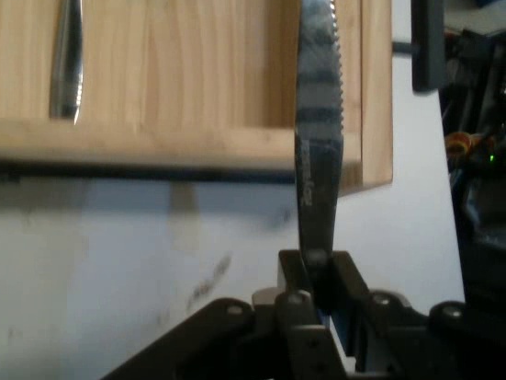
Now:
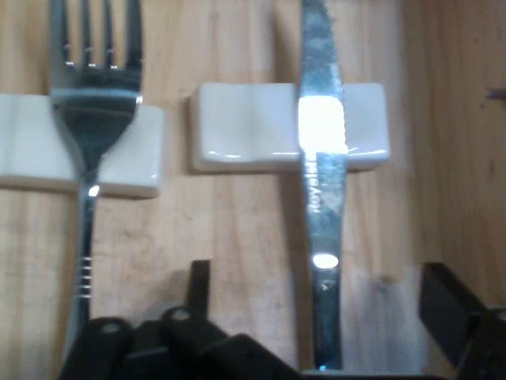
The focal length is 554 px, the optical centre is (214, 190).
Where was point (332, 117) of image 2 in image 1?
out of view
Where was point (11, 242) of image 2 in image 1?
out of view
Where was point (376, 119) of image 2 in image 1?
out of view
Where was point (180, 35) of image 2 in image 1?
out of view
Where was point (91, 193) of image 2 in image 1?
out of view
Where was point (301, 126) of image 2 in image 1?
out of view
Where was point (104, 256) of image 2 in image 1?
out of view
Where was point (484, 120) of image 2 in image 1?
out of view
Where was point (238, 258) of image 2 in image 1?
out of view
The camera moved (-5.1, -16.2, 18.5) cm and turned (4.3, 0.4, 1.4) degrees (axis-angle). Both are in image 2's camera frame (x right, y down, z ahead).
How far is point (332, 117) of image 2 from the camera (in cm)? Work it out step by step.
Match in image 1: out of view, so can't triangulate
Estimated depth ≈ 21.8 cm
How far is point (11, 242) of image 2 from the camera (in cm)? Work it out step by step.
Match in image 1: out of view, so can't triangulate
Estimated depth ≈ 21.0 cm
